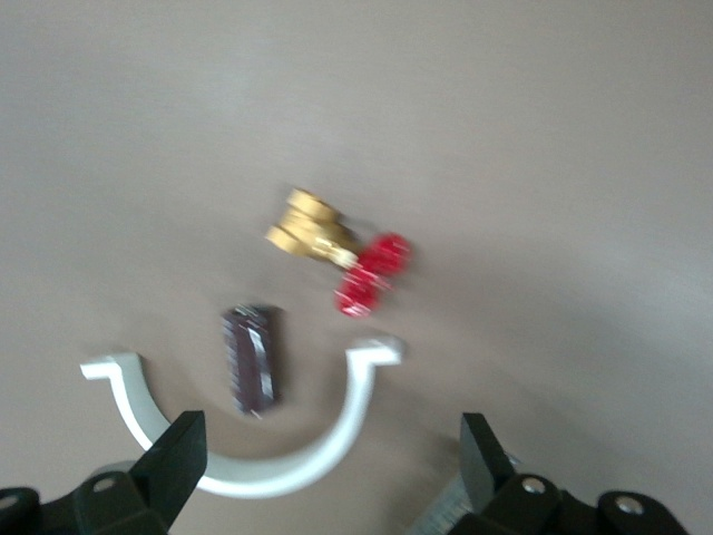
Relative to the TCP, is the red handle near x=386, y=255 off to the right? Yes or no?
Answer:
yes
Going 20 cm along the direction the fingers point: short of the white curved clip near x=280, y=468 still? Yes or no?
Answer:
no
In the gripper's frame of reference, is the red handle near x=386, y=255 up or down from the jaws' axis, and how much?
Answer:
up by 6.5 cm
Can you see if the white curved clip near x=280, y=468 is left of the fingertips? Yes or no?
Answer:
yes
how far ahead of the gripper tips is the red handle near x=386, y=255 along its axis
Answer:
about 6.4 cm
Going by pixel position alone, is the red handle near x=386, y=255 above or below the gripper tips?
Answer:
above
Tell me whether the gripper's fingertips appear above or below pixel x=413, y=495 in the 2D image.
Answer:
above
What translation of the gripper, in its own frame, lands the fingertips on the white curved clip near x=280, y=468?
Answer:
left by 4.1 cm, down by 7.4 cm, forward by 10.6 cm
